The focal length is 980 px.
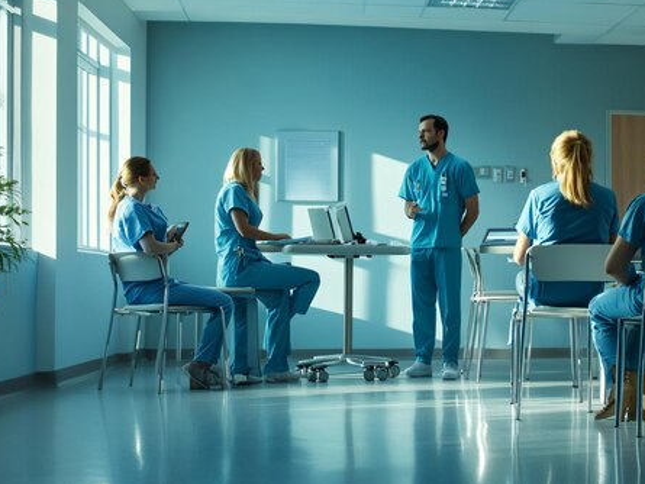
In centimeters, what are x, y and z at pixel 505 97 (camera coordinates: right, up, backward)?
(153, 121, -816)

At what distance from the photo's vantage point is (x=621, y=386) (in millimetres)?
3838

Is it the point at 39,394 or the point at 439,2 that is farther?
the point at 439,2

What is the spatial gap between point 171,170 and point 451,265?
287 cm

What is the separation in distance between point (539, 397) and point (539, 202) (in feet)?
3.58

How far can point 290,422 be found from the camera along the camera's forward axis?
4.10m

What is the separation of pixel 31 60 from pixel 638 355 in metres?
3.74

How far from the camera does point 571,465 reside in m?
3.05

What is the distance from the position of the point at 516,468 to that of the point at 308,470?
641 millimetres

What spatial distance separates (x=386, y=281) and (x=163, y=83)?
7.92 feet

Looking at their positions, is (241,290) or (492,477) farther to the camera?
(241,290)

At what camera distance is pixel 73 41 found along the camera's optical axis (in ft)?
19.9

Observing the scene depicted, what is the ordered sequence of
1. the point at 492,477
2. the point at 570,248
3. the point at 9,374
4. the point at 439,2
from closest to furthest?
the point at 492,477 → the point at 570,248 → the point at 9,374 → the point at 439,2

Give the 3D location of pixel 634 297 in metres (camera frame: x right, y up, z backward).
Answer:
(1.24, -0.22, -3.85)

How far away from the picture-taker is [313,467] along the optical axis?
3063 mm

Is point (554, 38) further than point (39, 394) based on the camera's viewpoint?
Yes

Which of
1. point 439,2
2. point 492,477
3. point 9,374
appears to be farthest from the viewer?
point 439,2

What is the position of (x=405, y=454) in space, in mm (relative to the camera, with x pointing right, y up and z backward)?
(278, -713, -3293)

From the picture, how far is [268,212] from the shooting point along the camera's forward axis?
7.99 metres

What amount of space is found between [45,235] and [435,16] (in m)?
3.57

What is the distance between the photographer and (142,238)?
17.6ft

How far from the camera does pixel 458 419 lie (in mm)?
4162

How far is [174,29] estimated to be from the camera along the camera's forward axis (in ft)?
26.2
